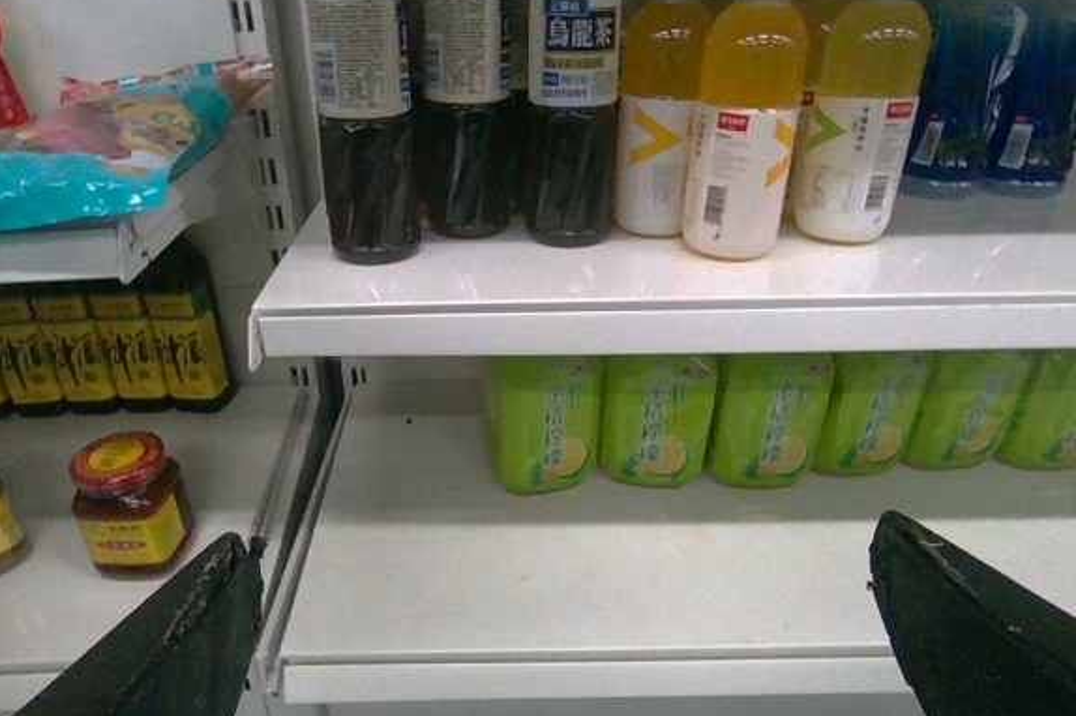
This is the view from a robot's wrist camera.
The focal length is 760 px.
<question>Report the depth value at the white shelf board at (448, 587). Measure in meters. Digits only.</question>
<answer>0.632</answer>
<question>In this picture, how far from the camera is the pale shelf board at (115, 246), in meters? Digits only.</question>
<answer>0.443</answer>
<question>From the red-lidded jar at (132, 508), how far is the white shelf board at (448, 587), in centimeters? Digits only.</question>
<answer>26.2</answer>
